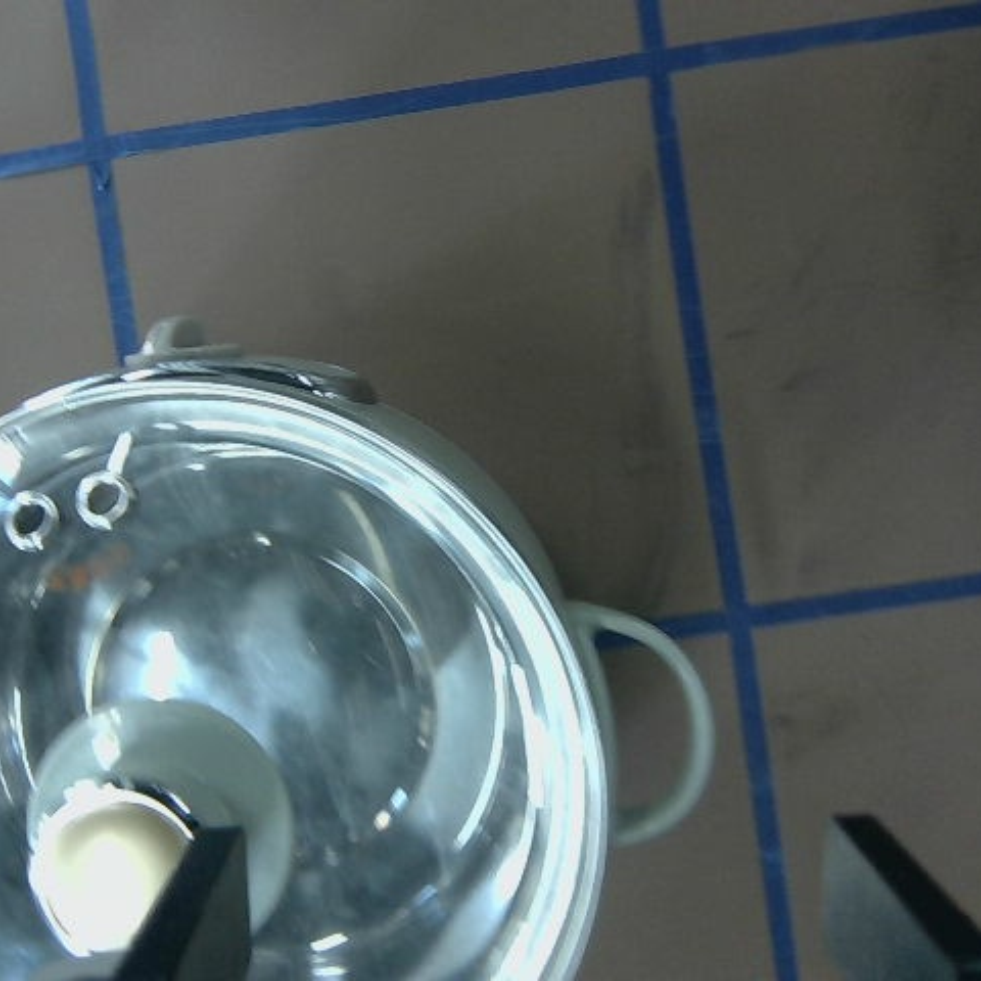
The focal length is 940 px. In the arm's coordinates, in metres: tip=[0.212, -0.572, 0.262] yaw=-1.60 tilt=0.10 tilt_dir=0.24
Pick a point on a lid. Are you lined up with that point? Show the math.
Lid: pixel (223, 546)
Where the gripper would land: (504, 625)
Offset right in the picture ≈ -0.099 m
Offset up in the picture ≈ 0.041 m
Picture right, in the arm's axes = (cos(yaw), sin(yaw)) = (cos(-1.60), sin(-1.60)) = (-0.029, -1.000)
Picture up, in the arm's axes = (-sin(yaw), cos(yaw)) = (1.000, -0.029)
Move = offset right × picture right + offset up × picture up = -0.099 × (-0.029, -1.000) + 0.041 × (1.000, -0.029) = (0.044, 0.098) m
New position = tip + move = (0.212, -0.572) + (0.044, 0.098) = (0.256, -0.474) m
Length of the move = √(0.044² + 0.098²) = 0.107 m
Lined up (within 0.02 m)? 0.107 ≥ 0.02, so no
